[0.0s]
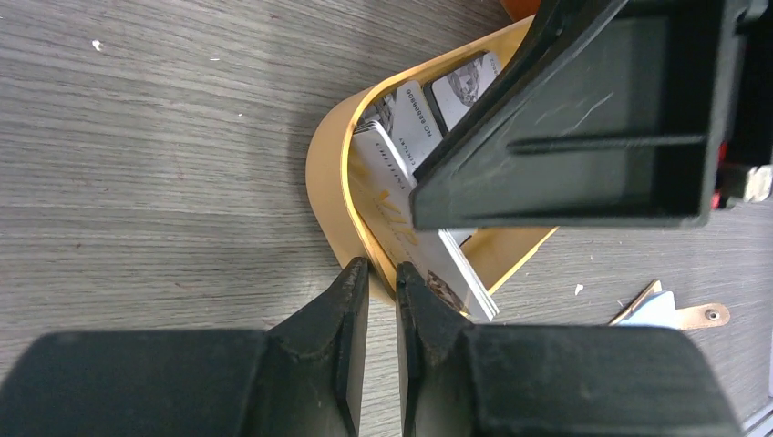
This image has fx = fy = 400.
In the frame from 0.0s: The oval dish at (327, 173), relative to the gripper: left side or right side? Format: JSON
{"result": "left"}
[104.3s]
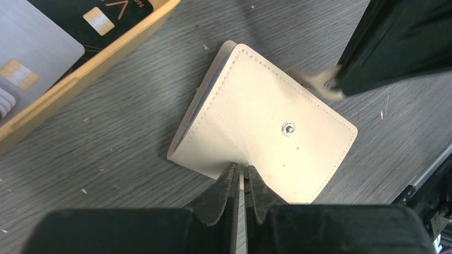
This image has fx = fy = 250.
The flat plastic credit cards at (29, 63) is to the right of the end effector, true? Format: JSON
{"result": false}
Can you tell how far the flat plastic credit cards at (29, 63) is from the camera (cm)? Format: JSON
{"result_cm": 10.5}
